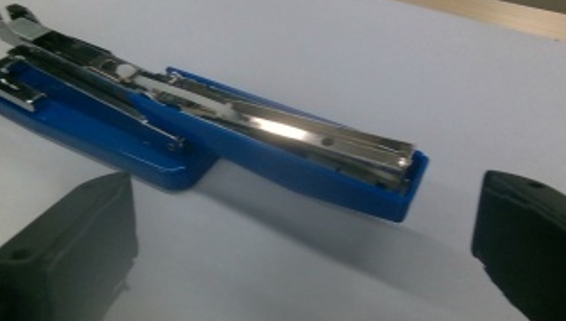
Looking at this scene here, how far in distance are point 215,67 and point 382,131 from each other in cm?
10.3

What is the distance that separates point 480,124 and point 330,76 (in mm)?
82

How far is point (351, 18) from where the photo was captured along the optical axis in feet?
0.89

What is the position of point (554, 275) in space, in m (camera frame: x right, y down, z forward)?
(0.052, 0.022, 0.076)

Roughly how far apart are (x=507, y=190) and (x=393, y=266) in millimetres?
62

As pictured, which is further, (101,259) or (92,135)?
(92,135)

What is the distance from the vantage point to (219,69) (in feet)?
0.74

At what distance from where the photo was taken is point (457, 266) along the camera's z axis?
0.14m

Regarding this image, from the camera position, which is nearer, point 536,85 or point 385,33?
point 536,85

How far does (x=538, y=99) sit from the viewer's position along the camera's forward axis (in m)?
0.21

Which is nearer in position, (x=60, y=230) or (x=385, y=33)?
(x=60, y=230)

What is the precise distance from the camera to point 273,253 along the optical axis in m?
0.14

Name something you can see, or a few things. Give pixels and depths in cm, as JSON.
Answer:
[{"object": "stapler", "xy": [205, 128], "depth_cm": 14.4}]

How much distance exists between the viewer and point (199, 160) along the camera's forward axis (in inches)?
6.30

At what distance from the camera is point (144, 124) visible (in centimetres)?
16.1

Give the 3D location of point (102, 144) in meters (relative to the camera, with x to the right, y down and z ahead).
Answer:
(-0.078, -0.007, 0.165)

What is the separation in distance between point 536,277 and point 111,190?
0.280 ft

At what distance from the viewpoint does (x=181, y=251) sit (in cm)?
14.1
